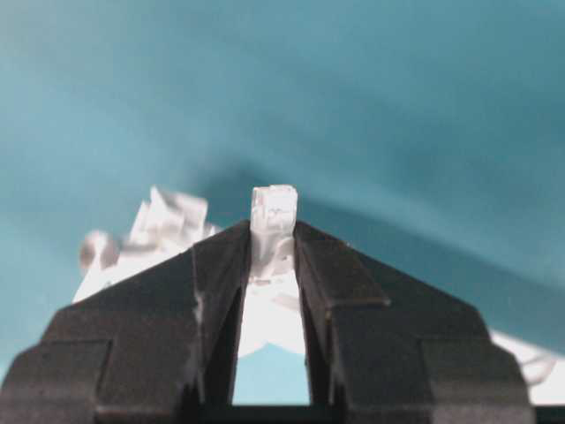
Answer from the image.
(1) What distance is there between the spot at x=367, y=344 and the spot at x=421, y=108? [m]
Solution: 0.159
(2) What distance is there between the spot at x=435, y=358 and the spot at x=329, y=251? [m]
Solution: 0.044
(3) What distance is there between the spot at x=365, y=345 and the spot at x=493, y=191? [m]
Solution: 0.154
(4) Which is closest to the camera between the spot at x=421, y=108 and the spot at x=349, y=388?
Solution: spot at x=349, y=388
